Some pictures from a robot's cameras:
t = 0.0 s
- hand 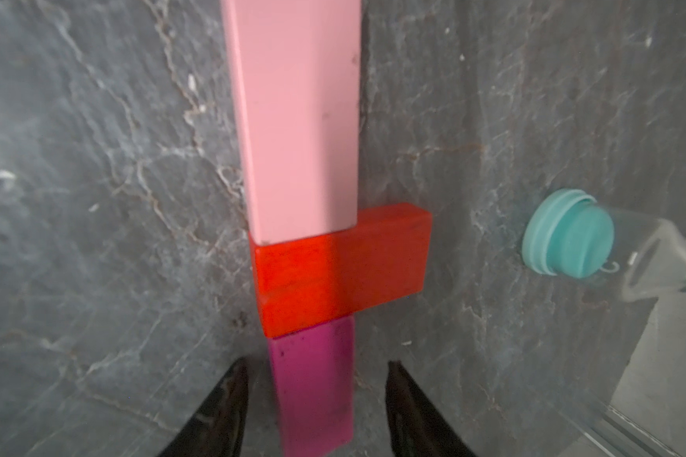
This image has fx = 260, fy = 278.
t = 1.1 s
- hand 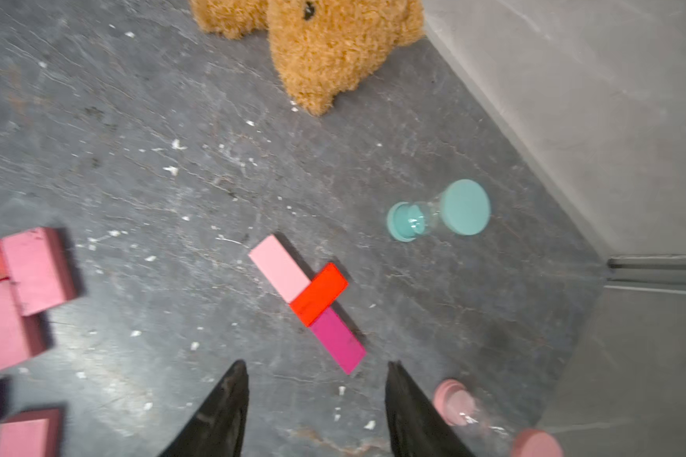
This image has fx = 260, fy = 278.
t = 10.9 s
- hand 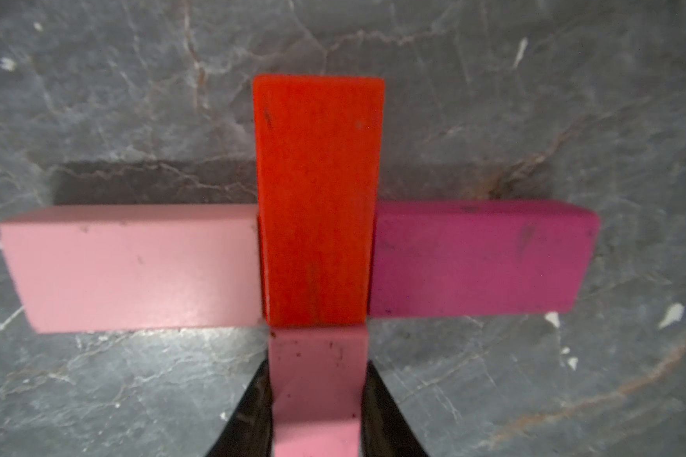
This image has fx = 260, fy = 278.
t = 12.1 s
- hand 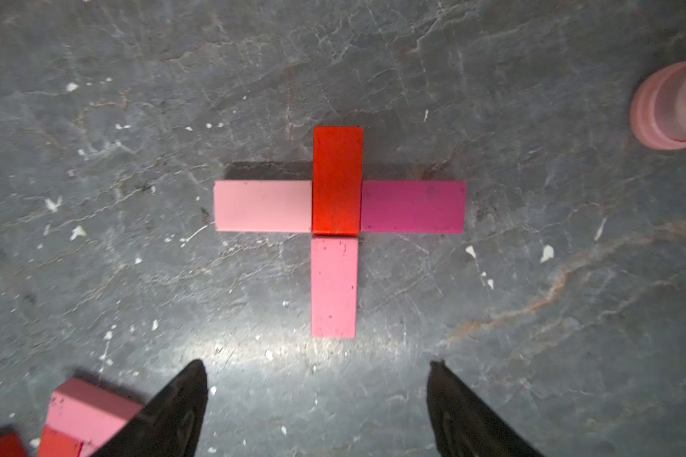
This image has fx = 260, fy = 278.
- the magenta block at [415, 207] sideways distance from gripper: Right by 5.4cm
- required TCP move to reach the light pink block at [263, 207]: Left by 3.6cm, then up by 2.5cm, then forward by 8.4cm
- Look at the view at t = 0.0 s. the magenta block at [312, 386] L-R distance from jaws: Left by 0.3cm
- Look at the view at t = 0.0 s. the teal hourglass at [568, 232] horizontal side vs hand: Right
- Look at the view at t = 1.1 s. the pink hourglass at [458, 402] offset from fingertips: Right by 14.5cm, then down by 19.5cm, then forward by 10.9cm
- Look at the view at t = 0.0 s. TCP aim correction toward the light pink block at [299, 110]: Left by 0.6cm, then up by 8.2cm
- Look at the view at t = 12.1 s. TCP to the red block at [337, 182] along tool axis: 8.7cm
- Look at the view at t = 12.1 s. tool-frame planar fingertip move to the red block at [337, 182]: Right by 0.8cm, then up by 3.9cm
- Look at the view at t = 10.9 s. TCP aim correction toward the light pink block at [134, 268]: Left by 4.6cm, then up by 5.0cm
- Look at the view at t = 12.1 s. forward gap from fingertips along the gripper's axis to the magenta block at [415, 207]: 8.0cm
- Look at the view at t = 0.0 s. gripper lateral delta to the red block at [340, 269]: Right by 0.5cm
